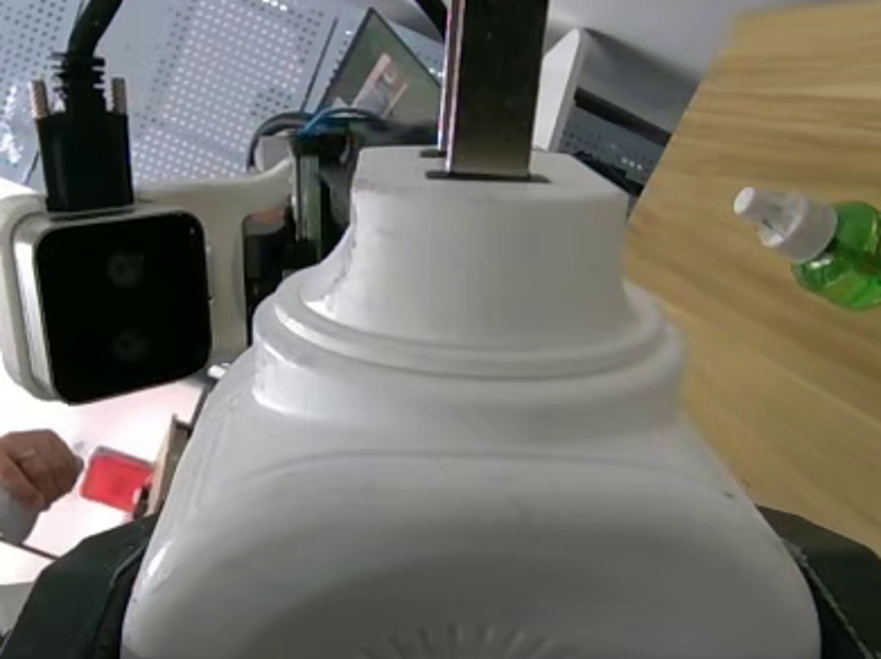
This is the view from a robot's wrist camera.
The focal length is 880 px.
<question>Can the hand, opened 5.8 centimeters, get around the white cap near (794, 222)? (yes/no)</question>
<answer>yes</answer>
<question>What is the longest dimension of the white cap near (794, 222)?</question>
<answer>My estimate is 4.7 centimeters.</answer>
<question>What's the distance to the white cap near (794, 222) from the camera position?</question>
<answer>Roughly 40.2 centimeters from the viewpoint.</answer>
